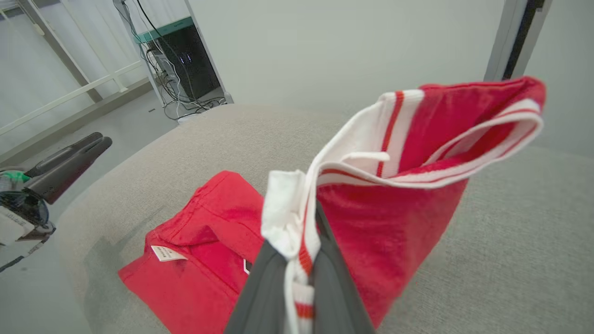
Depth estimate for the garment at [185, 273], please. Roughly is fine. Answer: Depth: 27 cm.
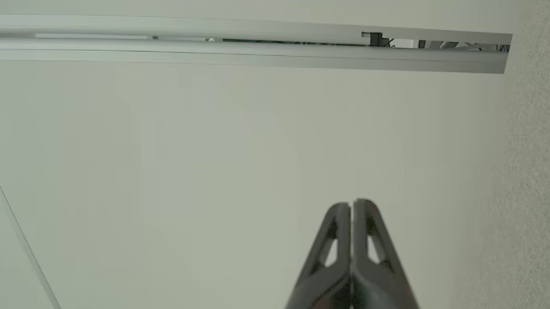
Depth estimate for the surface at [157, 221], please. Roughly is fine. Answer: Depth: 92 cm.
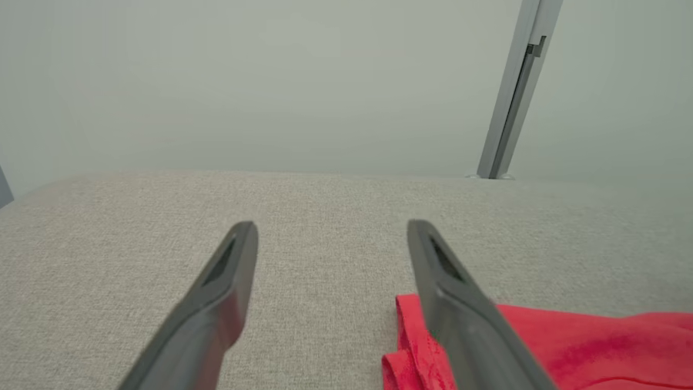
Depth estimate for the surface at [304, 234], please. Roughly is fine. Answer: Depth: 31 cm.
